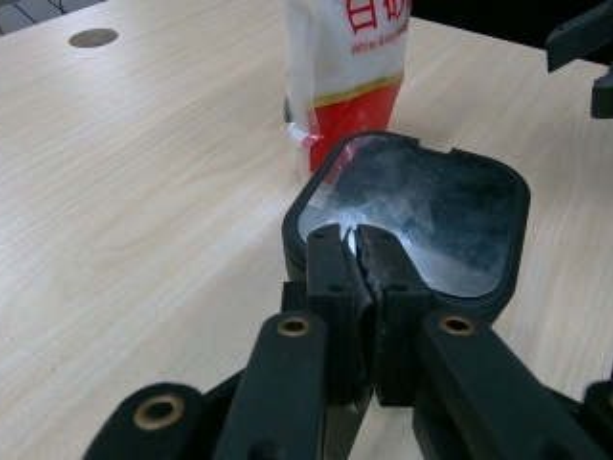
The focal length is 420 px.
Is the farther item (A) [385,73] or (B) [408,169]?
(A) [385,73]

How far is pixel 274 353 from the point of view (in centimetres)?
6.5

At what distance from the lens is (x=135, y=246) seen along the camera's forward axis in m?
0.242

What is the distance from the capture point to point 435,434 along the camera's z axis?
0.230ft

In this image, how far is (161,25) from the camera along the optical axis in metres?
0.450

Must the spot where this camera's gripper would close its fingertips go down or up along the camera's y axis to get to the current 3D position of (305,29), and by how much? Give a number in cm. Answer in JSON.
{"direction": "up", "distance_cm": 10.7}

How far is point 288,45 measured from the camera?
0.219 m

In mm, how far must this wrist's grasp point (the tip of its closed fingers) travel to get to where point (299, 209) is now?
26

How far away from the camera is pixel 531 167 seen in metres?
0.294

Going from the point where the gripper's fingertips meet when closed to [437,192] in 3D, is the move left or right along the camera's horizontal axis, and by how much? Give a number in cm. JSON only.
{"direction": "right", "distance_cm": 3.2}

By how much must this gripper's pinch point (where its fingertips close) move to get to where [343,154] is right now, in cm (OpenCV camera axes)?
(0.1, -3.5, 3.9)

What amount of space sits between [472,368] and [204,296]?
0.580 ft

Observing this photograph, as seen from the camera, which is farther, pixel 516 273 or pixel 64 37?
pixel 64 37

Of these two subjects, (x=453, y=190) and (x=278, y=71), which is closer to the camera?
(x=453, y=190)

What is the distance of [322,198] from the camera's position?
132 millimetres

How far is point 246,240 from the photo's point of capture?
245 millimetres

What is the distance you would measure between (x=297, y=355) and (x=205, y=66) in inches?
14.95

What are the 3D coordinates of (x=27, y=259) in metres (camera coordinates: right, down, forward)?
(-0.156, 0.017, 0.235)

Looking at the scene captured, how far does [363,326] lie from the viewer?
7.9cm

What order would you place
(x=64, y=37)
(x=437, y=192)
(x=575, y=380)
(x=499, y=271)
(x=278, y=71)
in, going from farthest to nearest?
1. (x=64, y=37)
2. (x=278, y=71)
3. (x=575, y=380)
4. (x=437, y=192)
5. (x=499, y=271)

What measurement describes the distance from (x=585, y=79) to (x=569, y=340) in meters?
0.300

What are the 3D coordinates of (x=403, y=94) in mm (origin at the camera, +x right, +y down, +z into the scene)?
(84, -117, 359)

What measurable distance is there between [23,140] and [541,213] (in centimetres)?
36.5

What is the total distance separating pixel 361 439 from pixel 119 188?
21.1 cm

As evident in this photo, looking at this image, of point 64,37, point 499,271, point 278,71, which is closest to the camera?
point 499,271

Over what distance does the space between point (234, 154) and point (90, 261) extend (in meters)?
0.119

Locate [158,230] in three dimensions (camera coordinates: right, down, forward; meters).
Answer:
(-0.088, 0.001, 0.249)
